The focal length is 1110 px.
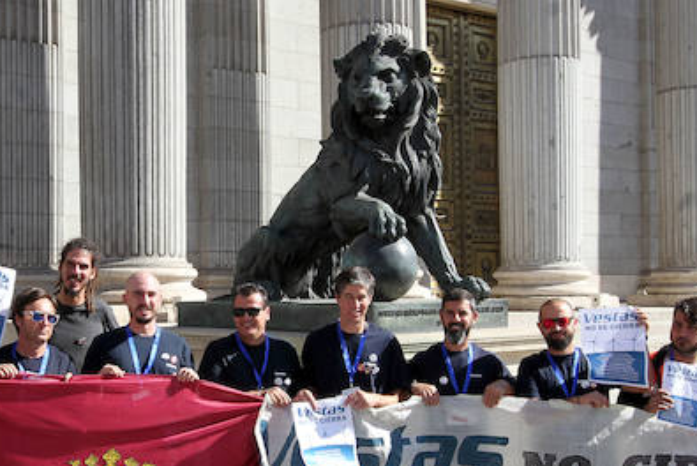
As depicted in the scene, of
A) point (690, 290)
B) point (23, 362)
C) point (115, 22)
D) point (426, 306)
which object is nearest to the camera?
point (23, 362)

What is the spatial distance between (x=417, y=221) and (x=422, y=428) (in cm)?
360

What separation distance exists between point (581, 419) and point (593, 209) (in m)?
19.7

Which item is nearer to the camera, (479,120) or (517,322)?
(517,322)

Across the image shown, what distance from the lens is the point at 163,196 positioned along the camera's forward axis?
1317 cm

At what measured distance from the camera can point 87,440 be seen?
578cm

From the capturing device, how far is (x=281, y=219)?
10.0m

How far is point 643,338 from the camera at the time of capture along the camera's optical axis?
19.4ft

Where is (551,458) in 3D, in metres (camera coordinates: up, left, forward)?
(-1.23, -1.09, 6.19)

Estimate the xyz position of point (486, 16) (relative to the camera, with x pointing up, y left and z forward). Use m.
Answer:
(4.43, -2.77, 23.66)

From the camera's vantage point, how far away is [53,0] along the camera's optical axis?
1581 cm

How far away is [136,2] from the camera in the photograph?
42.9 feet

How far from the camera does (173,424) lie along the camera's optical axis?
5919mm

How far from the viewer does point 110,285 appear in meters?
13.0

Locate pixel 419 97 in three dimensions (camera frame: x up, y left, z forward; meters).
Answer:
(1.12, -0.57, 9.44)

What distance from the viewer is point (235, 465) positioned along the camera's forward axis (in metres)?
5.98

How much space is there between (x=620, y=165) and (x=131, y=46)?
1579cm

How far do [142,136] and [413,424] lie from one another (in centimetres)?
772

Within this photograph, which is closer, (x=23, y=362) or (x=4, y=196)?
(x=23, y=362)

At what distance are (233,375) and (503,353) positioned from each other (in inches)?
301

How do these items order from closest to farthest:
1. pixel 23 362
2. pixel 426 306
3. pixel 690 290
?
1. pixel 23 362
2. pixel 426 306
3. pixel 690 290

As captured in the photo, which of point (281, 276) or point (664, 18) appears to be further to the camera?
point (664, 18)

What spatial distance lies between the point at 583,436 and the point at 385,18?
9.93 meters
